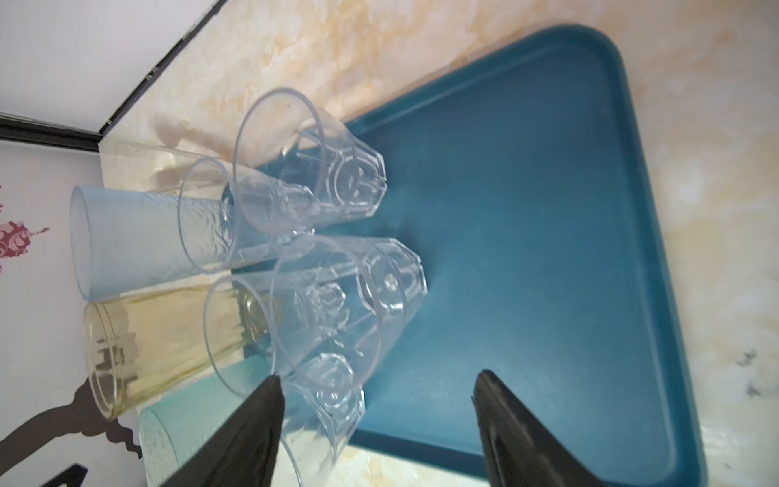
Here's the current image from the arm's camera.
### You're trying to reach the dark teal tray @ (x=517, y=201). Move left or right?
right

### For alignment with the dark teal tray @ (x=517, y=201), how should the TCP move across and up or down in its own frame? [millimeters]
right: 92mm / up: 24mm

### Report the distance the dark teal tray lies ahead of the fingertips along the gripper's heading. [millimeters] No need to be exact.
approx. 113mm

